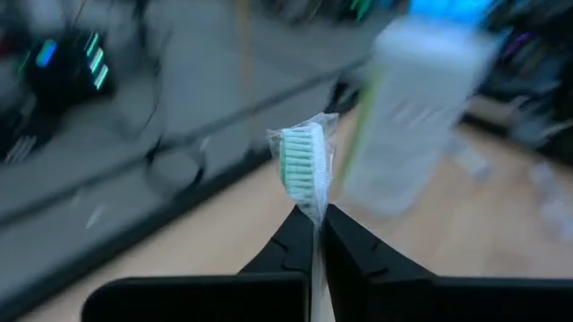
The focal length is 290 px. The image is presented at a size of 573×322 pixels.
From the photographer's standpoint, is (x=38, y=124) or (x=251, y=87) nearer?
(x=38, y=124)

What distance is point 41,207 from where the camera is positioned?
1.364m

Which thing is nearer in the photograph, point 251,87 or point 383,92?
point 383,92

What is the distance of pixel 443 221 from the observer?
1.283 feet

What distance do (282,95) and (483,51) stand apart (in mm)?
2344

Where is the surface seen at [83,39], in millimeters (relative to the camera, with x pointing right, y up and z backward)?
(-1333, 808, -1865)

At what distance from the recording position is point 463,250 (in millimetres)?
355

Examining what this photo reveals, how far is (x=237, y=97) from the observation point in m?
2.445

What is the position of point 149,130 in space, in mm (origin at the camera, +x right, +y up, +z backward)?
(-935, 228, -1947)

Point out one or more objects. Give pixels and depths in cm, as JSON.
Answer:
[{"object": "wrapped green toothbrush", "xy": [304, 170], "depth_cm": 9.9}]

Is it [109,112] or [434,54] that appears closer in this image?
[434,54]

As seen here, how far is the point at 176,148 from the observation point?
5.972 feet

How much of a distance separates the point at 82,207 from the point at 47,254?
264 mm

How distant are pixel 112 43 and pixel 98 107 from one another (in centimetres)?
109.1

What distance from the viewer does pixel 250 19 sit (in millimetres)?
4382

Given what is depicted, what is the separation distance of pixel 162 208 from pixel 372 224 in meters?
0.257

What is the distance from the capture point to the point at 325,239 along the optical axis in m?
0.091

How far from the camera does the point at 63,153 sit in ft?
5.494
